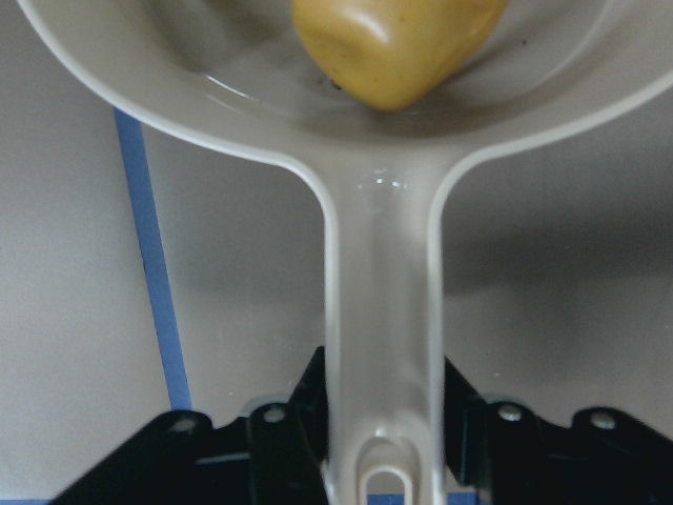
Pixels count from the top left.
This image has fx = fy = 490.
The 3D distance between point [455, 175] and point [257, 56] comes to 89 millimetres.
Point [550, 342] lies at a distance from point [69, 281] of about 203 millimetres.
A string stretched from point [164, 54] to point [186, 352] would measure 120 millimetres.
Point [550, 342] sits 202 millimetres from the camera.
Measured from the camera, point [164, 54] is 174 millimetres away.
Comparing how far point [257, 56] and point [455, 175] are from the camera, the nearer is point [455, 175].
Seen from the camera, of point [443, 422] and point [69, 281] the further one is point [69, 281].
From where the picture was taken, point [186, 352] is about 213 millimetres away.
